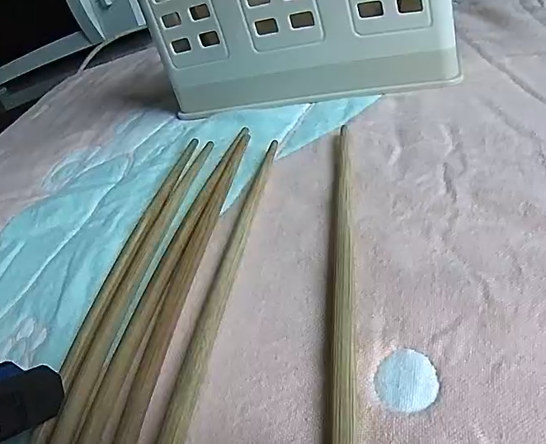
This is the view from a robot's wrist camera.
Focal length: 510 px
The cream holder at (306, 30) vs the lone chopstick at (341, 310): is the first one farther from the camera?
yes
If I'm looking through this camera, how far away is point (357, 69)?
Roughly 297 mm from the viewpoint.
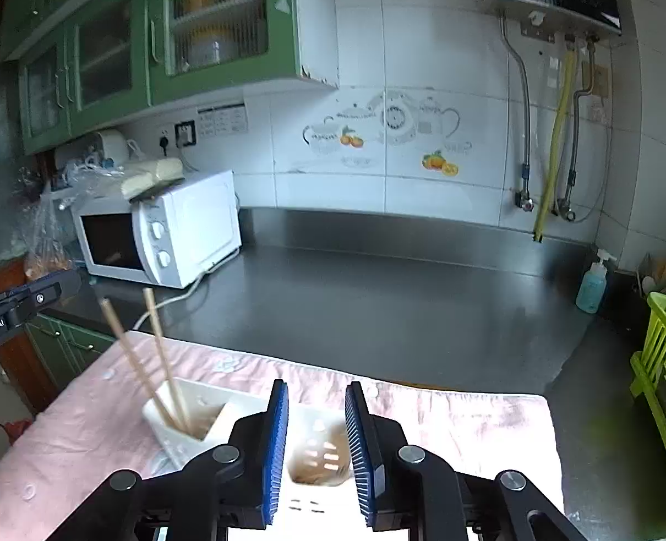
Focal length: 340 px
Point (234, 384) vs the pink cloth at (452, 416): is the first one farther from the camera?
yes
If I'm looking through this camera, how far away is point (492, 354)?
Roughly 571 mm from the viewpoint.
